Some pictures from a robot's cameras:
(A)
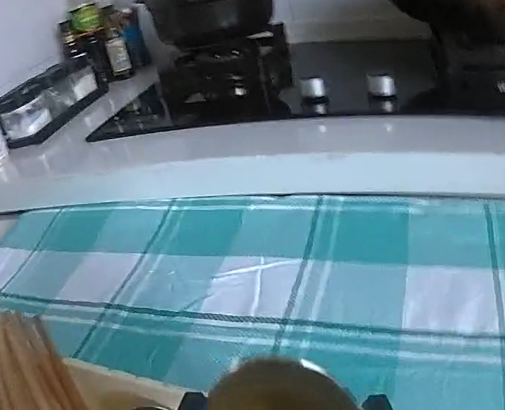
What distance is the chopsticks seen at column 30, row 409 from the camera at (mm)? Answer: Roughly 169 millimeters.
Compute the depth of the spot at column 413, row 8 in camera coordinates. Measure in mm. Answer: Roughly 580 millimeters.
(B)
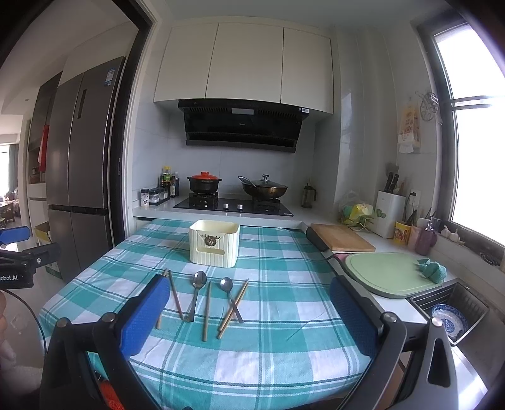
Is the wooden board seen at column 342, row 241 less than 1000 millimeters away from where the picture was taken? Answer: Yep.
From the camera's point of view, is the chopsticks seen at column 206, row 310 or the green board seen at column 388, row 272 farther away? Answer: The green board.
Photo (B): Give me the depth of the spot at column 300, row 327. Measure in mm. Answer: Roughly 386 millimeters.
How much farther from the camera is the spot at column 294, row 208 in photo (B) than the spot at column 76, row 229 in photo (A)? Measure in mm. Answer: 875 millimeters.
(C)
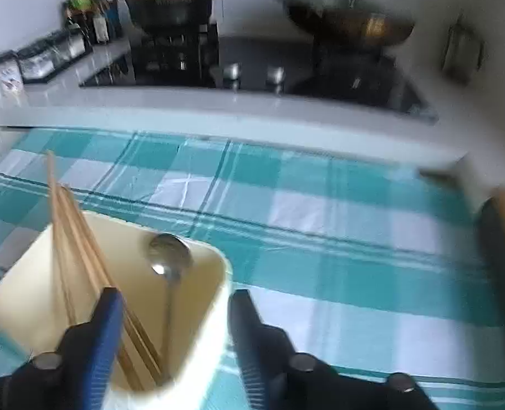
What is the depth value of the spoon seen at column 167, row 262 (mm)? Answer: Roughly 265 millimeters.
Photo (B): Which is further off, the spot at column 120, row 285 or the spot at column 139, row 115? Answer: The spot at column 139, row 115.
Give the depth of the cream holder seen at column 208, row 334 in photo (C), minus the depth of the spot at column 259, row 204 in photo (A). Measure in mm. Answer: -292 millimeters.
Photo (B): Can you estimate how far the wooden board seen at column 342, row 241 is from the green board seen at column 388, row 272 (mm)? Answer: Roughly 269 millimeters.
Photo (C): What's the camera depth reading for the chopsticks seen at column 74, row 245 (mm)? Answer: Roughly 252 millimeters.
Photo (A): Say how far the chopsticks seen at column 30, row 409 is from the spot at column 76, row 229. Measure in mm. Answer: Roughly 401 millimeters.
